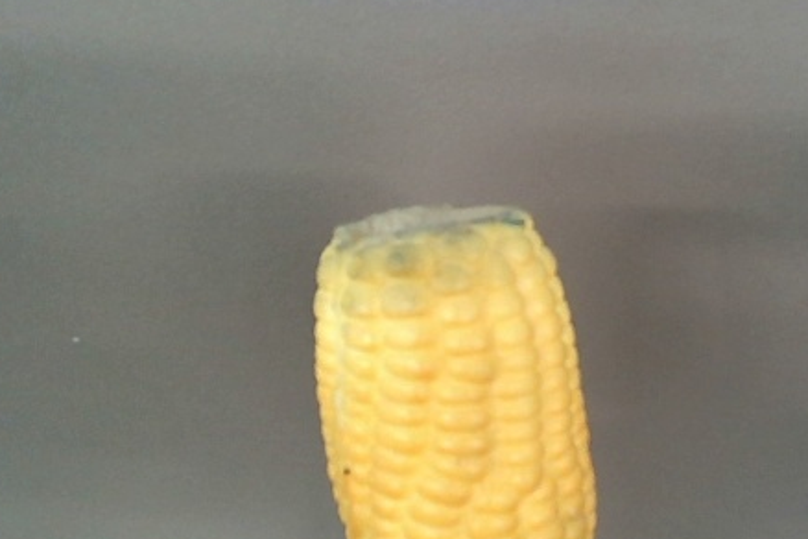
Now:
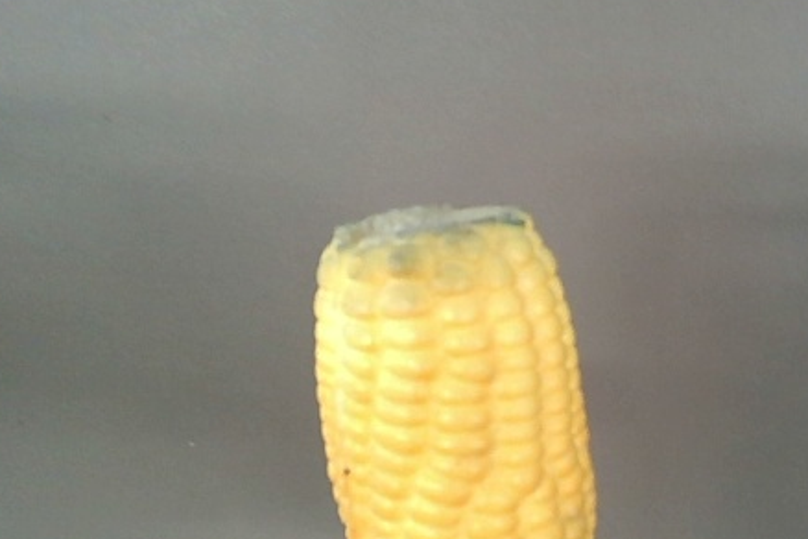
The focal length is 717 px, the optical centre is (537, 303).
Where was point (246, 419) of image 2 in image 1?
[150, 294]
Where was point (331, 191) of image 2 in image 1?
out of view
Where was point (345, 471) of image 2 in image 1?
moved
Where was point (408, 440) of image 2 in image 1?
moved
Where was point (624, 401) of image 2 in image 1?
[732, 275]
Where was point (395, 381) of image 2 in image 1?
moved
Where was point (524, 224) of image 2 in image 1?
moved
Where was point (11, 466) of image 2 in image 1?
out of view
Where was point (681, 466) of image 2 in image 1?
out of view
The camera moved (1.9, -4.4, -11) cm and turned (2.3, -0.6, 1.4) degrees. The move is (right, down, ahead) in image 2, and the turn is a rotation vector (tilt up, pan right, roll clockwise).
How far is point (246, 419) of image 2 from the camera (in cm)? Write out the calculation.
Match in image 1: (150, 294)
Lens distortion: small
With the camera's turn undone = (150, 294) rotated by (-2.3, 0.6, -1.4) degrees = (160, 332)
Shift in y = 332 − 419 = -87 px
Pixels from centre = 332 − 303 = 29 px
Depth = (focal length × move down − pixels from centre × move ahead) ÷ shift = (717 × (-4.4) − 29 × (-11)) ÷ (-87) = (-3154.8 − (-319)) ÷ (-87) = -2835.8 ÷ (-87) = 32.6 cm
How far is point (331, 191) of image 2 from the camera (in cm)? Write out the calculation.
Match in image 1: out of view, so can't triangulate
Depth by eye ≈ 28.4 cm
